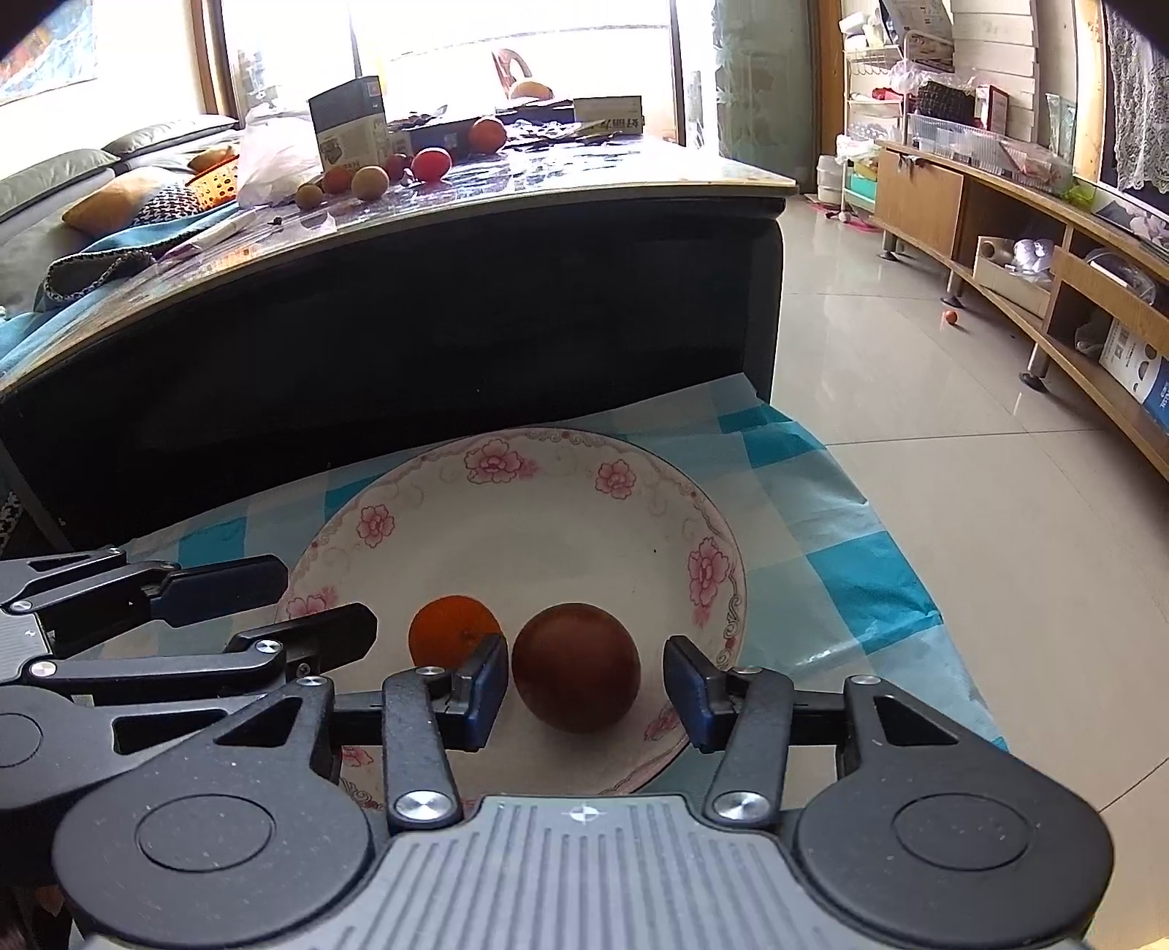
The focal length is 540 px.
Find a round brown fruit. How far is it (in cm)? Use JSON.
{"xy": [574, 658], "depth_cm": 13.1}
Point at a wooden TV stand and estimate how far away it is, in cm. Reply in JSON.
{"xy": [935, 202], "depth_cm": 100.3}
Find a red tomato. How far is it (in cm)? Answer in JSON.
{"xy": [432, 163], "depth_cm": 31.4}
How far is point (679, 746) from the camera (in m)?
0.138
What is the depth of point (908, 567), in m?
0.209
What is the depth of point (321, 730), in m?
0.071
